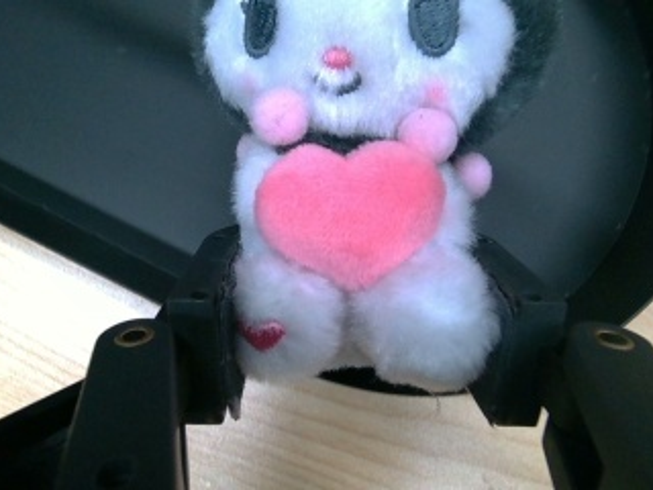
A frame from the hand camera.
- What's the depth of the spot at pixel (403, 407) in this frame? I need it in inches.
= 5.4
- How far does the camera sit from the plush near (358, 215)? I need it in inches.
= 2.4
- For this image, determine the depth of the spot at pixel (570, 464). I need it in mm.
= 63
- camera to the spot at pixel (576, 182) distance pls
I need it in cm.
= 13.7
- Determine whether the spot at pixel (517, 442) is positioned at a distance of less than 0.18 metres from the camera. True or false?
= True
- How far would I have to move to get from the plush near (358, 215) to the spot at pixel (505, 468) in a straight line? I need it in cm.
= 11.8
